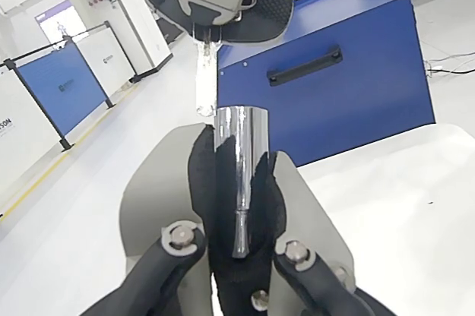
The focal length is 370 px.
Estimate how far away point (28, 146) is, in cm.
389.8
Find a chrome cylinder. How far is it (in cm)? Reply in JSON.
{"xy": [240, 130], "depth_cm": 12.5}
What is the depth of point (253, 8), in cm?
13.9
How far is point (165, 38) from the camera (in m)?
7.263
